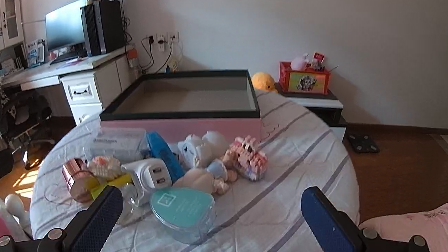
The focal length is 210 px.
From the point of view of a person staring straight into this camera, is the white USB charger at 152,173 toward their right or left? right
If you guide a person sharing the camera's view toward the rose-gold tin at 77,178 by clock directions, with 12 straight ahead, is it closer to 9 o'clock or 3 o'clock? 9 o'clock
